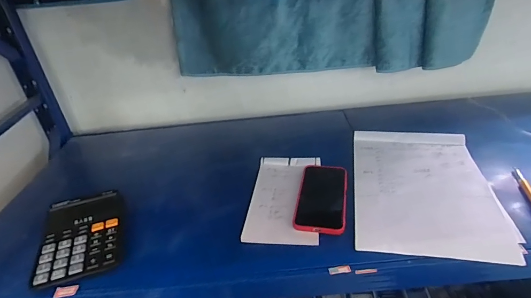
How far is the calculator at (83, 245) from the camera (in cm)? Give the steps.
Edge pixels: (118, 192), (32, 287)
Actual size ≈ 19.5 cm
Size in pixels = √((118 - 32)² + (287 - 192)²) = 128 px
Focal length ≈ 340 px
Depth = focal length · actual size / size in pixels = 340 · 19.5 / 128 = 51.8 cm
